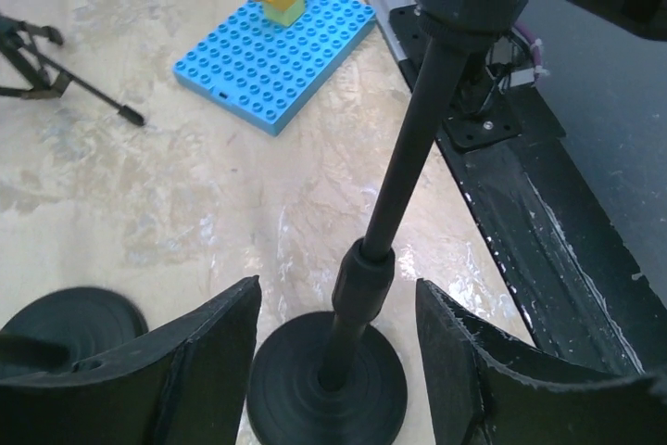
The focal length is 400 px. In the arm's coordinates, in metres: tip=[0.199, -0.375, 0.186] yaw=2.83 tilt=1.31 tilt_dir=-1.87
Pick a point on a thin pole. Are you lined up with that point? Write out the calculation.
Thin pole: at (396, 185)
Going straight down, the gripper lands at: (341, 310)
Error right in the image ≈ 0.021 m
Error up in the image ≈ 0.027 m
Image right, in the arm's axes = (cos(yaw), sin(yaw)) = (cos(2.83), sin(2.83)) = (-0.952, 0.307)
Image up, in the arm's axes = (-sin(yaw), cos(yaw)) = (-0.307, -0.952)
Move = error right * image right + error up * image up = 0.021 * (-0.952, 0.307) + 0.027 * (-0.307, -0.952) = (-0.028, -0.019) m
Goal = tip + move = (0.199, -0.375) + (-0.028, -0.019) = (0.171, -0.394) m
Distance to move = sqrt((-0.028)^2 + (-0.019)^2) = 0.034 m
Lined up (within 0.02 m)? 0.034 >= 0.02, so no
